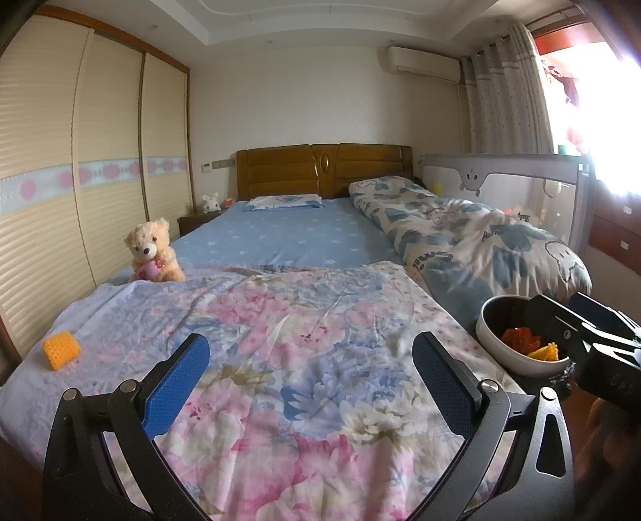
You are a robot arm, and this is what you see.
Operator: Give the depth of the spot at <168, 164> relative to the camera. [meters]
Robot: Approximately 1.98 m.
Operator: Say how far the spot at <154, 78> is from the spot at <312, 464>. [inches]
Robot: About 106 in.
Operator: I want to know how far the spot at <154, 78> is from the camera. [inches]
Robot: 57 in or so.
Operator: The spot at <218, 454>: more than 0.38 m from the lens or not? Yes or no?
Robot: No.
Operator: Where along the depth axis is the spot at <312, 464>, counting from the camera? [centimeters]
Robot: 16 cm from the camera.
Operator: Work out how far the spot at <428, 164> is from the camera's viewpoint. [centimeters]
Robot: It's about 193 cm away.
